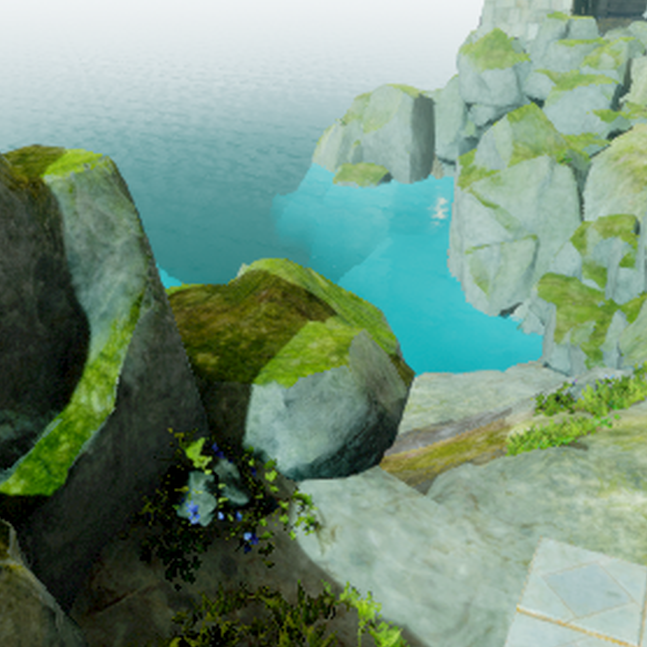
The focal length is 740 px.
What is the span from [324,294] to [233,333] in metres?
1.89

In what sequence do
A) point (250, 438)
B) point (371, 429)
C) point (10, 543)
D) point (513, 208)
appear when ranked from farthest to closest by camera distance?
point (513, 208), point (371, 429), point (250, 438), point (10, 543)

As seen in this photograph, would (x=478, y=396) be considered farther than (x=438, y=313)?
No

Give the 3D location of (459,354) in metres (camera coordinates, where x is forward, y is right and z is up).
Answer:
(31.55, 5.81, -1.45)

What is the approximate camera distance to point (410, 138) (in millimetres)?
49295

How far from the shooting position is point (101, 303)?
21.3ft

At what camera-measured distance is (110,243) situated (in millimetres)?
6495

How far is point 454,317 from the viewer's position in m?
33.2

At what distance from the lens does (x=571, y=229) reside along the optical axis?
31.7m

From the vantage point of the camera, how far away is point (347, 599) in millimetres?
6860

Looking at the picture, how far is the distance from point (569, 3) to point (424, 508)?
152 feet

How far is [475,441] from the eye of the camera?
44.6 feet

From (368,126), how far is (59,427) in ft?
156

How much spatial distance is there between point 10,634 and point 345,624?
3709mm

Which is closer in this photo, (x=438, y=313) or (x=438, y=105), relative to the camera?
(x=438, y=313)

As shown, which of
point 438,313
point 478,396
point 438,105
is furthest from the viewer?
point 438,105

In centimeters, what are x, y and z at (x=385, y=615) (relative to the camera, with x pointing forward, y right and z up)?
(712, 61, -291)

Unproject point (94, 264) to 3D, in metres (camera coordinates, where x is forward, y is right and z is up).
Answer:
(6.43, -1.94, 0.48)

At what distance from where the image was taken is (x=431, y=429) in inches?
834

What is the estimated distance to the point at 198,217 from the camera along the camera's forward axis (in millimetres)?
74519

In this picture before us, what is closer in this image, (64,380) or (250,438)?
(64,380)

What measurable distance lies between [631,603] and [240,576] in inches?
153

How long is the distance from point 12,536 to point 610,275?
25604mm
